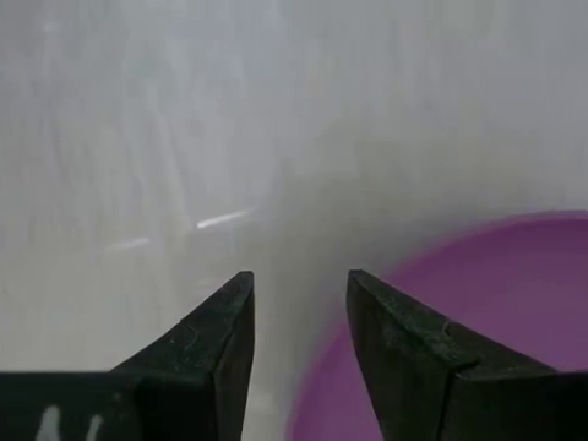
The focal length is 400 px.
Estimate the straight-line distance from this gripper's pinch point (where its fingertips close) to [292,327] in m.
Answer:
0.073

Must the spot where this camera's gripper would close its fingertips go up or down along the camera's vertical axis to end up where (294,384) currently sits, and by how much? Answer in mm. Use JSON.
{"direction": "down", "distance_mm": 54}

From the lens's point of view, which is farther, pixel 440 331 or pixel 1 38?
pixel 1 38

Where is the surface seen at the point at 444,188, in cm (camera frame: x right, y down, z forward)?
(6.5, -1.4, 17.8)

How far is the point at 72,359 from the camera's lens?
6.82 inches

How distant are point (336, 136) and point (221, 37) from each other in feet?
0.218

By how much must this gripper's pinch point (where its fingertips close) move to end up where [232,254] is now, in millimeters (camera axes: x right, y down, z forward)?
(-30, -5, 65)

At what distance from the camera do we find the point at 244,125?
17.3 centimetres

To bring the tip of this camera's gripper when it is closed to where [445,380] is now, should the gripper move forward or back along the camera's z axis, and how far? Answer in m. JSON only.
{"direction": "back", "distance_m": 0.051}

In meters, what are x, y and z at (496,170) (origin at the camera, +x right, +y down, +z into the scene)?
(0.088, -0.022, 0.179)

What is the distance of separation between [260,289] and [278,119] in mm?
75

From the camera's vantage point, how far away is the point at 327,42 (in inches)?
6.84

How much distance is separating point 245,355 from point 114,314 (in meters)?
0.112

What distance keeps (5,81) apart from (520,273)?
24.1 centimetres

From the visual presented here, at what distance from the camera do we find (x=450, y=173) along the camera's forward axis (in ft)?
0.585

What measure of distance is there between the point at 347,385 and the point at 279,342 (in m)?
0.034

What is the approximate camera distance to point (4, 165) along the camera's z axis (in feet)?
0.551

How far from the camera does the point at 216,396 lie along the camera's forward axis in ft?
0.202

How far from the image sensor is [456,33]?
0.579ft

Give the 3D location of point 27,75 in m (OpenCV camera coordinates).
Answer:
(-0.118, -0.065, 0.167)

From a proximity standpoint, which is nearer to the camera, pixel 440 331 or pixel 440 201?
pixel 440 331

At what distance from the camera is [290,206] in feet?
0.575

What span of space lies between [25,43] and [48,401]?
19.0cm

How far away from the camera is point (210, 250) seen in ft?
0.572
